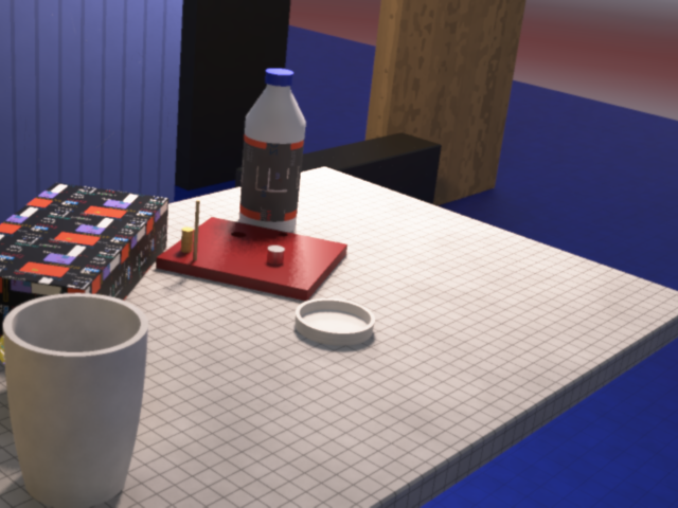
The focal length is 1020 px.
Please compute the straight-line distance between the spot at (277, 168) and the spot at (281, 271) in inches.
~6 inches
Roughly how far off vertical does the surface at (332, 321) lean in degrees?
~90 deg
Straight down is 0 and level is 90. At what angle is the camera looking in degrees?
~68 deg
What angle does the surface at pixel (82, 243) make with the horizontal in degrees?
~0 deg
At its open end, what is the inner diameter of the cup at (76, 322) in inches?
~3 inches
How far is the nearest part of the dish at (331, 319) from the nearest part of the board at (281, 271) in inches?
~1 inch
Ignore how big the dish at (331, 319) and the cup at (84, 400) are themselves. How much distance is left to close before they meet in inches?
~10 inches
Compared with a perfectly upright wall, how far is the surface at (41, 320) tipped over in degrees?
~1 deg
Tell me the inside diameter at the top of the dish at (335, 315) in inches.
~3 inches
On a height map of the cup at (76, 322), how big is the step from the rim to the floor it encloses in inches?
~4 inches
